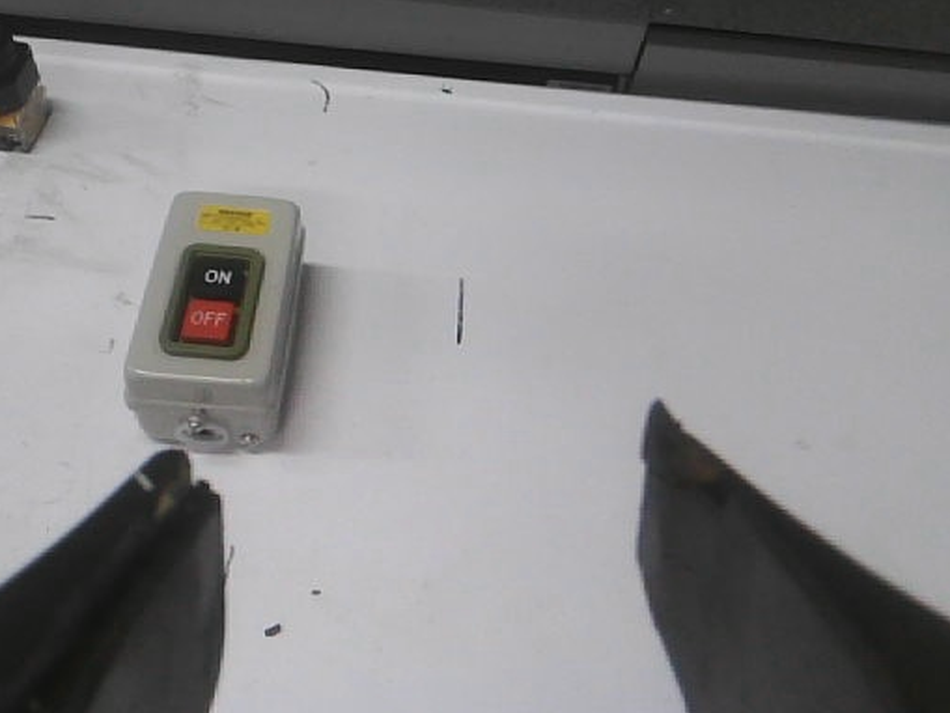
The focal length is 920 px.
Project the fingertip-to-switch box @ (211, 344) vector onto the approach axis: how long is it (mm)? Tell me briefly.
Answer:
Something like 213 millimetres.
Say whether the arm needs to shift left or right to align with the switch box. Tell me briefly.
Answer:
Hmm, left.
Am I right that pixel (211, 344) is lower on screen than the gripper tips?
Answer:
No.
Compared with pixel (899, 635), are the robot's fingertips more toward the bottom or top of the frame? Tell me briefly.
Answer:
The robot's fingertips are closer to the top edge than pixel (899, 635).
